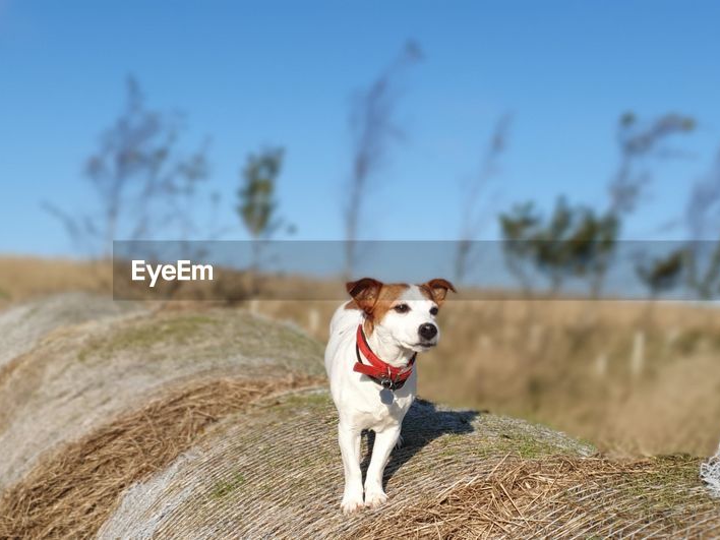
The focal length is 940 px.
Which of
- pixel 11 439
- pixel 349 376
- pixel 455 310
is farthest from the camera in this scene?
pixel 455 310

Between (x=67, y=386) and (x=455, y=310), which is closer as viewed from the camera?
(x=67, y=386)

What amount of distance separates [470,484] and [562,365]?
17.9m

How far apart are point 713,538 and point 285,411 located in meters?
2.31

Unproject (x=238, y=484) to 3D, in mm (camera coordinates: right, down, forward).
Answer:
(-519, 916, 3989)

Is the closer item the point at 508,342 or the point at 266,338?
the point at 266,338

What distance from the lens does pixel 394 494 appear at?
3463 millimetres

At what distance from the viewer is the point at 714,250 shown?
28.9 metres

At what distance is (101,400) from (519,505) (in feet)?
9.91

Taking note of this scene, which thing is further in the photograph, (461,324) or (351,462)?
(461,324)

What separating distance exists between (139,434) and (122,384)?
740 mm

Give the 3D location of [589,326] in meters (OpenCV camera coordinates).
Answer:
(6.21, 1.55, 25.92)

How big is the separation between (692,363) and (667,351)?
357 centimetres

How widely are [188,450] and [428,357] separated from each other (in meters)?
12.6

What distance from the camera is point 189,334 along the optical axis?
6.22 m

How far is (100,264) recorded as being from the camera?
51.4 feet

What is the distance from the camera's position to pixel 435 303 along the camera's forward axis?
113 inches

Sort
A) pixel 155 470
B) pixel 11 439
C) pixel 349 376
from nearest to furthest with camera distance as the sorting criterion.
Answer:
1. pixel 349 376
2. pixel 155 470
3. pixel 11 439

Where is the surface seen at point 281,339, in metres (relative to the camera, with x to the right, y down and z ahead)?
(-0.55, 0.48, 6.47)

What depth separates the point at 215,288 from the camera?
12.7 metres

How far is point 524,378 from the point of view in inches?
674

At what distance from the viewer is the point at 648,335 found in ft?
94.3

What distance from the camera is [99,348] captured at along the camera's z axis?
20.2ft
